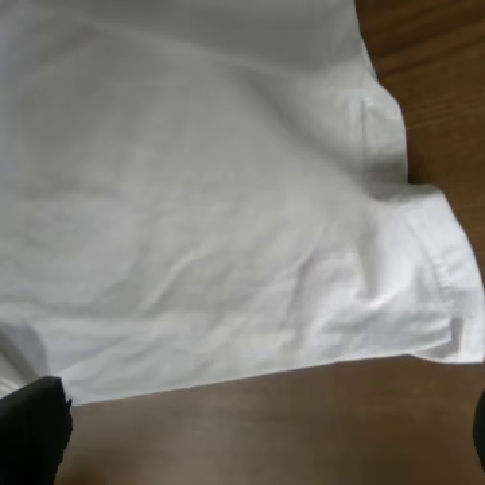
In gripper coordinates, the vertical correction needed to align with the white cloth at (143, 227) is 0.04 metres down.
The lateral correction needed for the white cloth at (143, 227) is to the left.
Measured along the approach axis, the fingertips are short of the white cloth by 0.19 metres.
